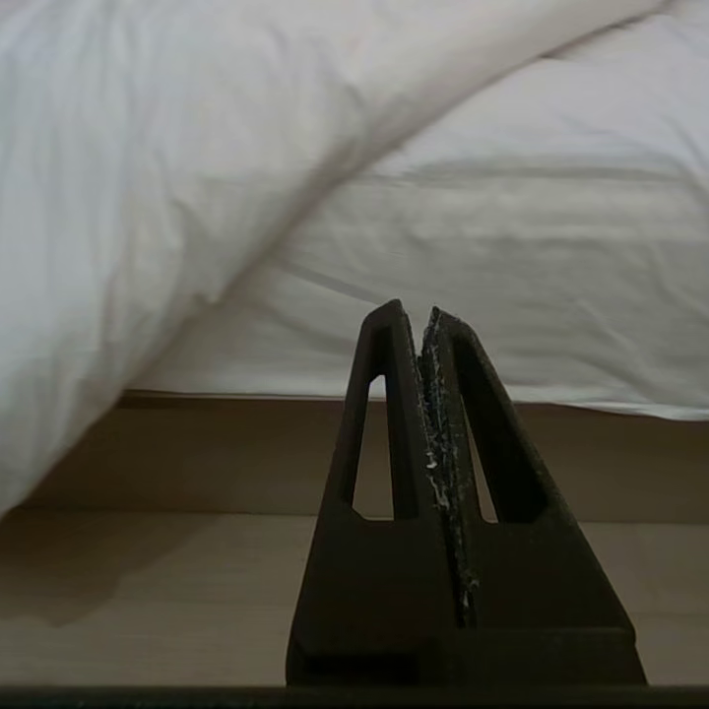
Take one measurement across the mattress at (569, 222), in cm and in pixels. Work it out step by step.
Physical size ≈ 31.1 cm
Edge pixels: (569, 48), (569, 404)
Size in pixels = 404 - 48 = 356 px
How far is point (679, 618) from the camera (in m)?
0.743
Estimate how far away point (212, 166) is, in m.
0.441
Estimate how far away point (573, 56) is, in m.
0.548
